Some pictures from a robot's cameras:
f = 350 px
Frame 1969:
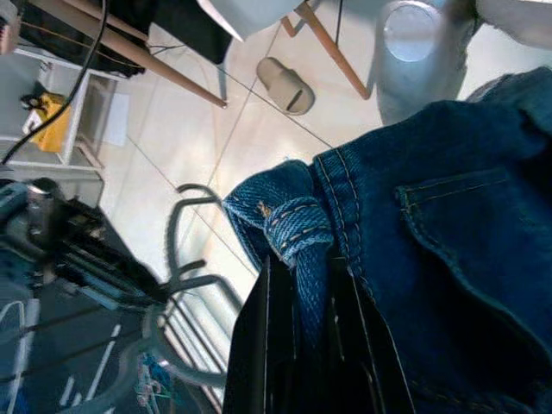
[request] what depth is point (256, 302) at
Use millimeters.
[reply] about 82 mm
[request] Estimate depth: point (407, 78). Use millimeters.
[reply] about 377 mm
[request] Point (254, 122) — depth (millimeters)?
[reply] about 1171 mm
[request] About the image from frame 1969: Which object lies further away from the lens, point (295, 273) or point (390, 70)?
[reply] point (390, 70)
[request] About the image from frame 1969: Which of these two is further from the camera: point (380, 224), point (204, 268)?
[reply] point (204, 268)
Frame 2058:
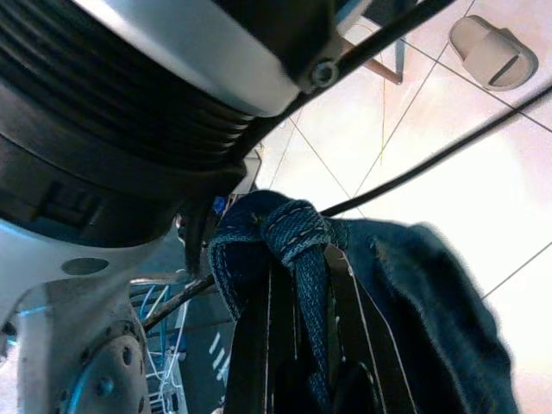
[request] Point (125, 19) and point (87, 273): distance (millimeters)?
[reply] about 78 mm
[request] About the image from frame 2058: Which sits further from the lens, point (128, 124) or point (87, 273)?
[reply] point (87, 273)
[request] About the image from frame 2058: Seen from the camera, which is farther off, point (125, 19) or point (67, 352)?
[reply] point (67, 352)
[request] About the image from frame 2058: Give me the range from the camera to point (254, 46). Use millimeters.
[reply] about 80 mm
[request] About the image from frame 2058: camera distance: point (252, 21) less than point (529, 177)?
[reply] yes
